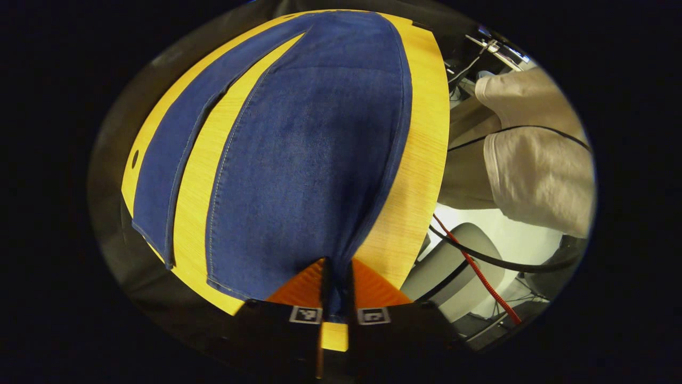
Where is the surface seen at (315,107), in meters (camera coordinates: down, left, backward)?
(-0.092, 0.023, -0.137)

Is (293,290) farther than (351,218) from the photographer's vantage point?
No

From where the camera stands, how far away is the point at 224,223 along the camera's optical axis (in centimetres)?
13.1

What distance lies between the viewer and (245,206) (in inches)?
5.17

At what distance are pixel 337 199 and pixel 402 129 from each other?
0.09 m

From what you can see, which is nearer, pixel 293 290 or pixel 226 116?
pixel 293 290

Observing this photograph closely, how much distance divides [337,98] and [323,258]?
159 millimetres

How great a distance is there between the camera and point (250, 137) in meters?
0.14

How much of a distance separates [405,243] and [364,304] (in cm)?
6.9

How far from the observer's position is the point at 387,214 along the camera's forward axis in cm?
12.8

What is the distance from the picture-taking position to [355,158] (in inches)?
5.10

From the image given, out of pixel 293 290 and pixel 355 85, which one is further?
pixel 355 85

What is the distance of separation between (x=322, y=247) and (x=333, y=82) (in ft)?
0.58

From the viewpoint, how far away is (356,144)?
0.13 meters

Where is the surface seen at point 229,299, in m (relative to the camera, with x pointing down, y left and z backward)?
(0.141, 0.132, -0.133)

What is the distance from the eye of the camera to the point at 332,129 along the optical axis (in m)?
0.13

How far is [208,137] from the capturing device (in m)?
0.15

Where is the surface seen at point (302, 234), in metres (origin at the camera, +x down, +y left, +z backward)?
(0.034, 0.029, -0.126)

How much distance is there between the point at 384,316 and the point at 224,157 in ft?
0.62

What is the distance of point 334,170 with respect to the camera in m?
0.13

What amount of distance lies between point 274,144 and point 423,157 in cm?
12.9
